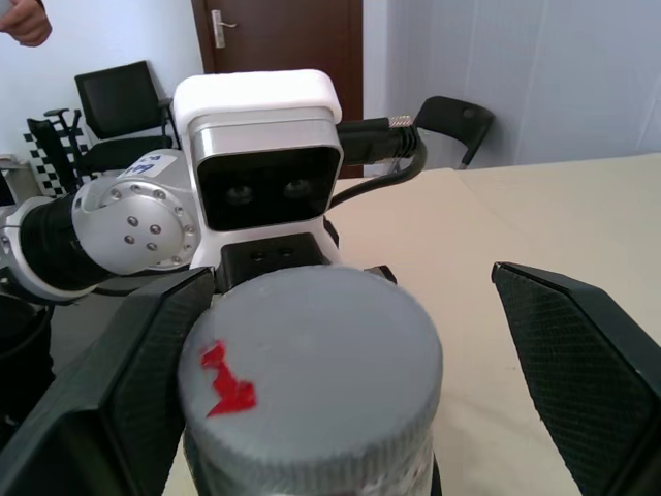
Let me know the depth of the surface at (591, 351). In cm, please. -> 6.6 centimeters
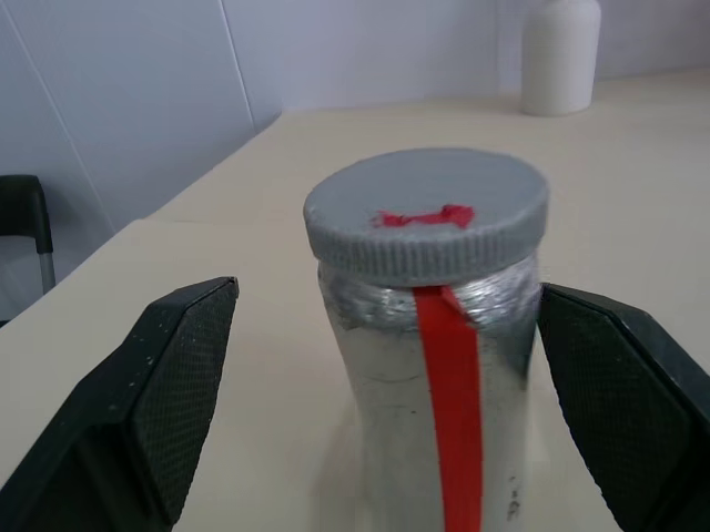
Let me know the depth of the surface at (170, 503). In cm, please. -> 6.5 centimeters
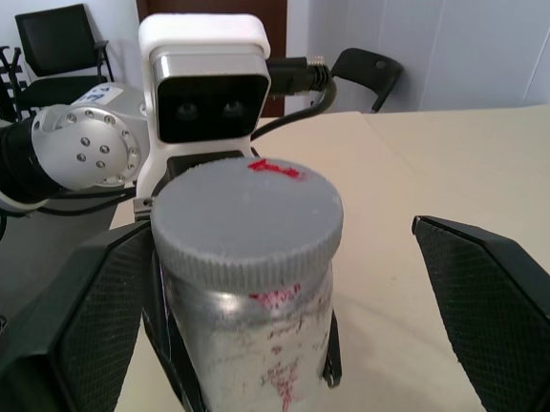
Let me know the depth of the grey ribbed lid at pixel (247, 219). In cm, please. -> 8.7 centimeters
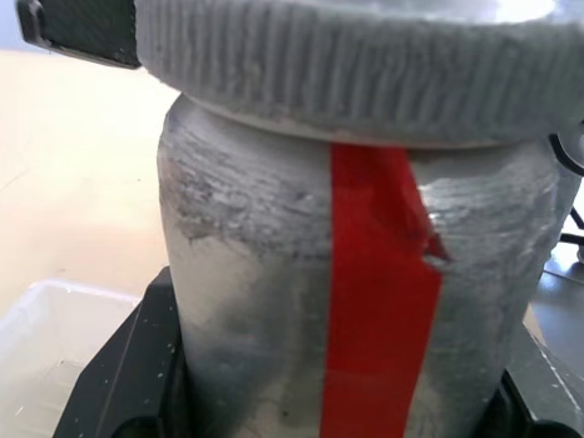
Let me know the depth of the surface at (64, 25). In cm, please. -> 6.8 centimeters
